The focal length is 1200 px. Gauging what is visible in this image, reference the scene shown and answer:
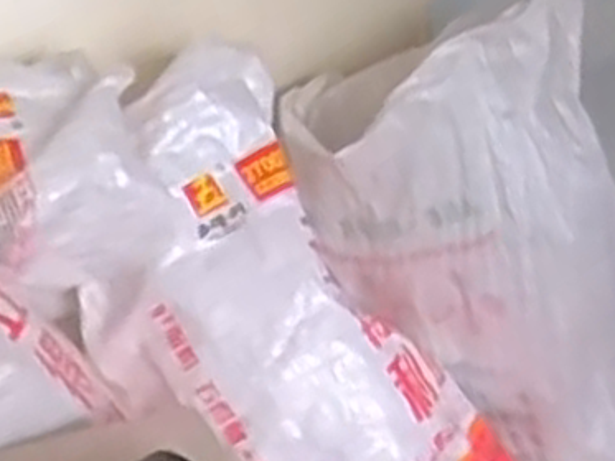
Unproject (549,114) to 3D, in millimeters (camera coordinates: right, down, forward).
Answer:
(241, -116, 1174)

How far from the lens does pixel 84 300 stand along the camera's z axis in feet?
3.996

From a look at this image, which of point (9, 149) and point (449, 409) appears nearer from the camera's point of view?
point (9, 149)

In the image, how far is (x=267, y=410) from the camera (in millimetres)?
1160

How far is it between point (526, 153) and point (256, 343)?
12.92 inches

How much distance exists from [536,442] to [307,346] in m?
0.347

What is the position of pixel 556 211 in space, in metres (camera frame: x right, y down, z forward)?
(0.256, -0.020, 1.215)

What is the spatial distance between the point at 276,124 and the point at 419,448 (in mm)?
373

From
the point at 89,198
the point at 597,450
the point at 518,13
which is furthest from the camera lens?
the point at 597,450

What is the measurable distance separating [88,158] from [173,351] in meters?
0.229

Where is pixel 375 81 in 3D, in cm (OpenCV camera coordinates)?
(7.4, -16.2, 130.4)

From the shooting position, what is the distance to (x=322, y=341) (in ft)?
3.792

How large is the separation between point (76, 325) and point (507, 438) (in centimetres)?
49.1

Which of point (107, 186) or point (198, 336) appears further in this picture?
point (198, 336)

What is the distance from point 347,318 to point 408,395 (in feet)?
0.354

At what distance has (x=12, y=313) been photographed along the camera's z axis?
1.079 meters

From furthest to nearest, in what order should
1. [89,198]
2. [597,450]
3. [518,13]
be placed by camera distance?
[597,450]
[518,13]
[89,198]

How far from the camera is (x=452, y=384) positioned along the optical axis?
1.301 metres

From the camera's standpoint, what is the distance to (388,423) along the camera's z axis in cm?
115.8

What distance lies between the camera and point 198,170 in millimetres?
1196

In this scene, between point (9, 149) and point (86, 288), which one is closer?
point (9, 149)

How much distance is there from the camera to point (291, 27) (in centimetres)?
146.2

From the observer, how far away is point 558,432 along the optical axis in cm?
133.4
